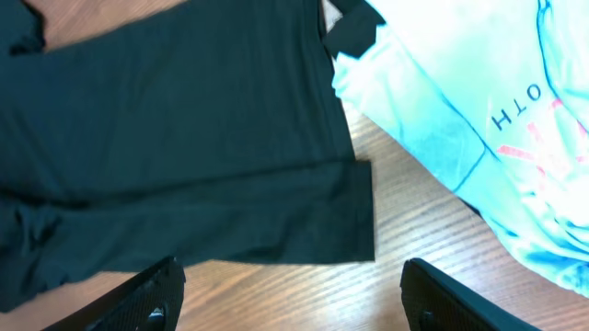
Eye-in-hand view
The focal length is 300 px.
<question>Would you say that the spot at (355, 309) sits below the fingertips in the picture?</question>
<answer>Yes.</answer>
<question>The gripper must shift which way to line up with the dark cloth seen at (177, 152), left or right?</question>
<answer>Confirmed: left.</answer>
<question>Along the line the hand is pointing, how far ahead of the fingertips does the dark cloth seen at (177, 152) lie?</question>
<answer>The dark cloth seen at (177, 152) is 26.3cm ahead.</answer>
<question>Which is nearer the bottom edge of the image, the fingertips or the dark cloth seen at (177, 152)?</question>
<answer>The fingertips are nearer the bottom of the image than the dark cloth seen at (177, 152).</answer>
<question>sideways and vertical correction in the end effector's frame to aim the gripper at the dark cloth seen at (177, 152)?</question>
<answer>You'd move 14.1cm left and 6.6cm down.</answer>
